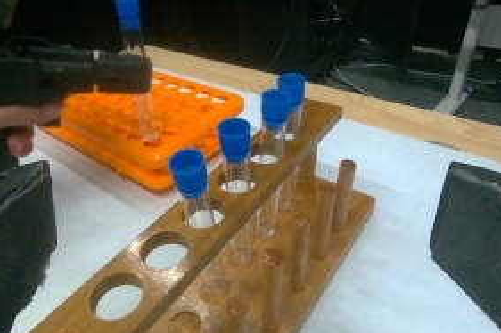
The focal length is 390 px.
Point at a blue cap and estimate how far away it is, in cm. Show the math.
Location: (232, 129)
Endpoints: (234, 118), (234, 161)
Size in the image = 161 - 118 = 43 px
Real size ≈ 2.1 cm
Depth = focal length × real size / size in the image = 390 × 2.1 / 43 = 19.0 cm
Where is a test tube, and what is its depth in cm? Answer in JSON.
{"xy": [129, 2], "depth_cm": 26.9}
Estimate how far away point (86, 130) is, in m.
0.367
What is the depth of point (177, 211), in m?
0.202
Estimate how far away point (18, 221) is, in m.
0.073
